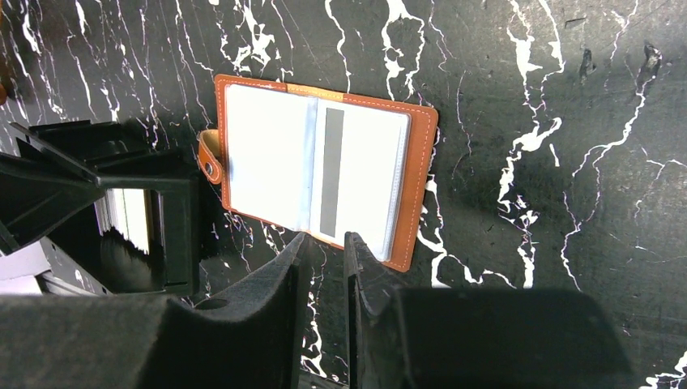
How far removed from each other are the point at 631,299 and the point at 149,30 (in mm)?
375

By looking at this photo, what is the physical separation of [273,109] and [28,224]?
219mm

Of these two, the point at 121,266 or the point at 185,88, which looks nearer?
the point at 185,88

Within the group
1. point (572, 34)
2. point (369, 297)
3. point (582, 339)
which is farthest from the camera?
point (572, 34)

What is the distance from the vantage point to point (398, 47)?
0.19 metres

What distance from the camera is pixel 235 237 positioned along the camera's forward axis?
12.33 inches

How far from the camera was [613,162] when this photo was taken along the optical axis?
154 mm

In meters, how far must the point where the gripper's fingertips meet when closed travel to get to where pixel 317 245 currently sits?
0.12

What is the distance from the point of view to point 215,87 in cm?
26.6

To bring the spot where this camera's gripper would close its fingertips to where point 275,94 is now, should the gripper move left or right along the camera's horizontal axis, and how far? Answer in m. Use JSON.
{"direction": "left", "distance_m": 0.036}

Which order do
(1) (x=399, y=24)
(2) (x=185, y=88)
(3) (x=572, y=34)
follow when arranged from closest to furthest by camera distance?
(3) (x=572, y=34)
(1) (x=399, y=24)
(2) (x=185, y=88)

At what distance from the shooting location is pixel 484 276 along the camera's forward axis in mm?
202

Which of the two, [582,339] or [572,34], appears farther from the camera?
[572,34]

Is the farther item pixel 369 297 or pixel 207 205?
pixel 207 205

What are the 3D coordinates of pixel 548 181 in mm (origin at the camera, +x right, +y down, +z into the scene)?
(100, -8, 170)

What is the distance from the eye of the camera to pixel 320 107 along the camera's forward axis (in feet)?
0.71

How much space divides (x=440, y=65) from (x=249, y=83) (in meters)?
0.13

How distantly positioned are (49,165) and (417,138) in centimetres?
30.2

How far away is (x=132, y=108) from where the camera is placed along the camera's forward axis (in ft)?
1.10

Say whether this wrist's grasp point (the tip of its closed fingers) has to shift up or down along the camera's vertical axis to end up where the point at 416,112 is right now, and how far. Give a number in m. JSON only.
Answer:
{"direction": "up", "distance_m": 0.064}

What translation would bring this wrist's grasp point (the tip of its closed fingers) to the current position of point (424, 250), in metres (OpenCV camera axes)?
(0.058, 0.014, 0.068)

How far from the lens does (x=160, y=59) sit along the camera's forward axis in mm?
294

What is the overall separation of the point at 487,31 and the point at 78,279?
682 millimetres

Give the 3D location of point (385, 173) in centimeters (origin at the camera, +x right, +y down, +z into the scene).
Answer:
(2.4, -1.5, 20.6)

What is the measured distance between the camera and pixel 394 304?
0.04m

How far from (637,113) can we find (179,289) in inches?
13.45

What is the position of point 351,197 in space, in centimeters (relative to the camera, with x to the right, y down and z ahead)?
(0.4, -0.1, 22.3)
